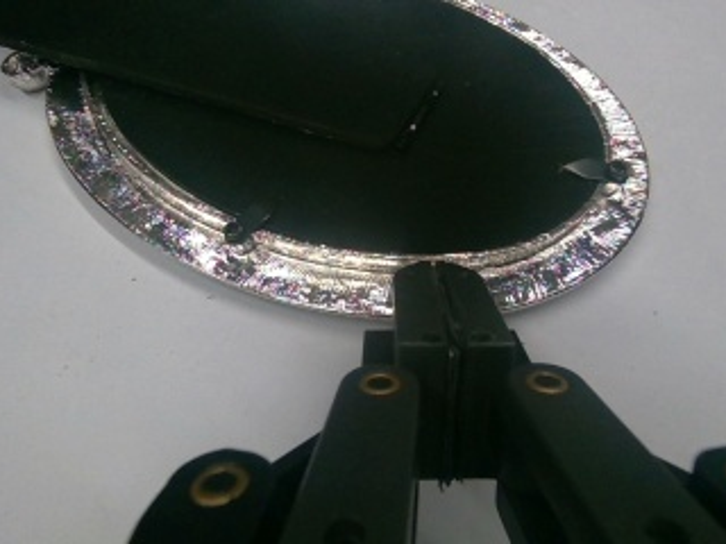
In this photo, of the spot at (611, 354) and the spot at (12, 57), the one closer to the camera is the spot at (611, 354).
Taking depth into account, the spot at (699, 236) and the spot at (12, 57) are 0.20 m apart.
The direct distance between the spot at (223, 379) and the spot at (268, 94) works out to 0.07 m.
